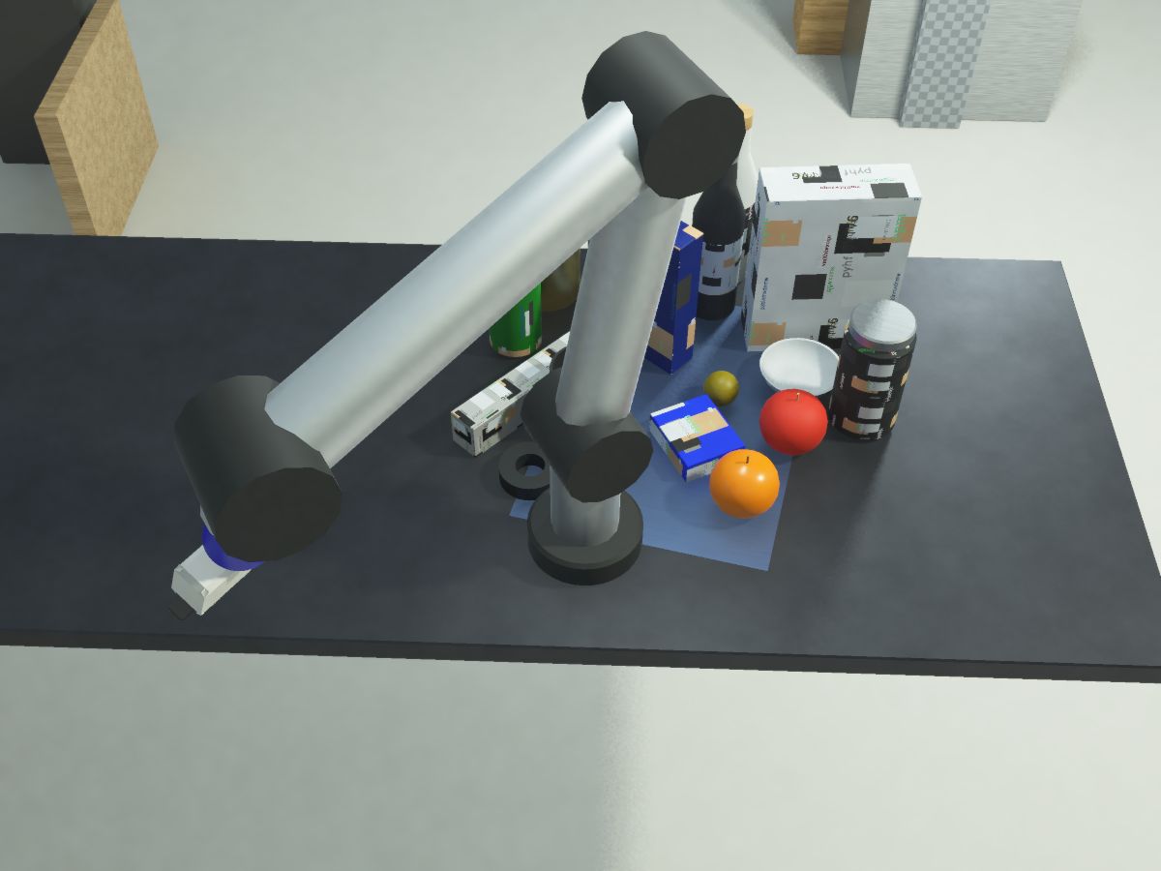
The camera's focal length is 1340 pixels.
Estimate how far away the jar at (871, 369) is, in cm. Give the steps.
Physical span ~ 15.7 cm
Edge pixels: (854, 437), (889, 300)
Apparent span = sqrt((889 - 854)**2 + (437 - 300)**2) = 141 px
Depth = focal length * physical span / apparent span = 1340 * 15.7 / 141 = 149.2 cm
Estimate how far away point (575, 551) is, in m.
1.323
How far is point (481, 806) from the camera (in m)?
2.063
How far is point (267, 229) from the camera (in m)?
3.006
